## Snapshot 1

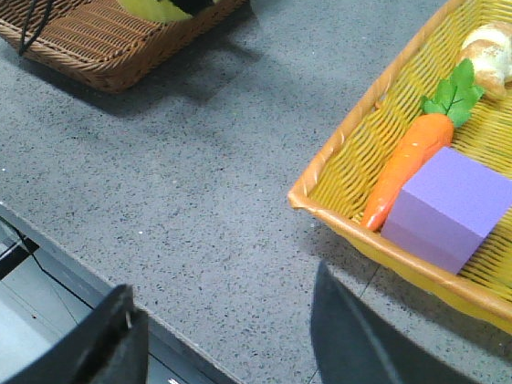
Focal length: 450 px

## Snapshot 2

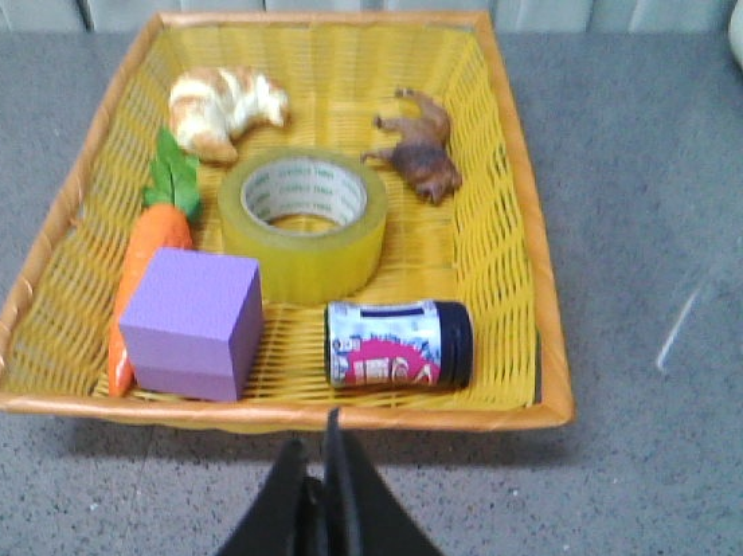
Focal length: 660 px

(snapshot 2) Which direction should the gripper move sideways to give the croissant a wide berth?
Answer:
right
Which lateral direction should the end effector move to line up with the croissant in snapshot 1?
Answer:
right
